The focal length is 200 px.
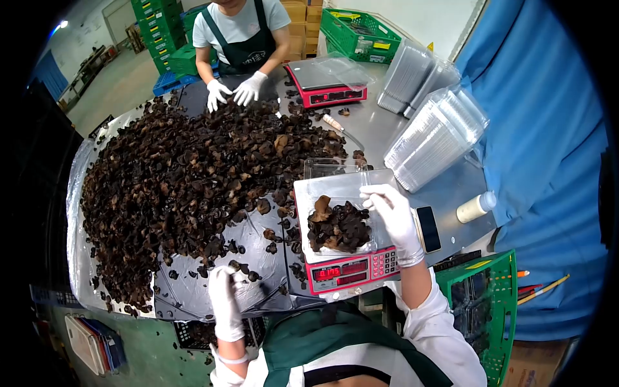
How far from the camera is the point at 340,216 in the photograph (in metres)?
0.457

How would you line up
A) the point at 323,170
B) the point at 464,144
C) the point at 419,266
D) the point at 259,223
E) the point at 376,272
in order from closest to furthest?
the point at 419,266, the point at 464,144, the point at 376,272, the point at 259,223, the point at 323,170

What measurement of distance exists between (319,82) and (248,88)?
29.9 centimetres

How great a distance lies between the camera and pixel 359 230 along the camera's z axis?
1.383 ft

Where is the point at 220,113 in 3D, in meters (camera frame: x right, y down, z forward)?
(-0.364, -0.342, 0.692)

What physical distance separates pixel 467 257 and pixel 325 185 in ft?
2.161

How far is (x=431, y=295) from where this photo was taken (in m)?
0.304

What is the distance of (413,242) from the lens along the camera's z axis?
30.2 cm

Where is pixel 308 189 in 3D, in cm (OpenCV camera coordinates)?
(-0.5, -2.1, 50.5)

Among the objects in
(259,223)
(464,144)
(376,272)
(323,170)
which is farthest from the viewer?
(323,170)

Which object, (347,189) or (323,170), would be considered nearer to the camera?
(347,189)

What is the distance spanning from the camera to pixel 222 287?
1.075 ft

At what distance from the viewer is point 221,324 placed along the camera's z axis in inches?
11.94

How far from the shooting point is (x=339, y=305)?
52.5 cm

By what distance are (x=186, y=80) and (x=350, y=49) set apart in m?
2.190

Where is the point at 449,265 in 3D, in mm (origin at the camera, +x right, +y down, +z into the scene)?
(520, 250, 577)

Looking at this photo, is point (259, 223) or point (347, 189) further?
point (259, 223)

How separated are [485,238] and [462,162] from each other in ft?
1.730

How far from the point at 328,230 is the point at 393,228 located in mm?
175

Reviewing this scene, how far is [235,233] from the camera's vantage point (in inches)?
22.59

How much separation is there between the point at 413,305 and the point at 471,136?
0.460 m

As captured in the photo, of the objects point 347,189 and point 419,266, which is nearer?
point 419,266

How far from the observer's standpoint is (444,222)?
24.48 inches
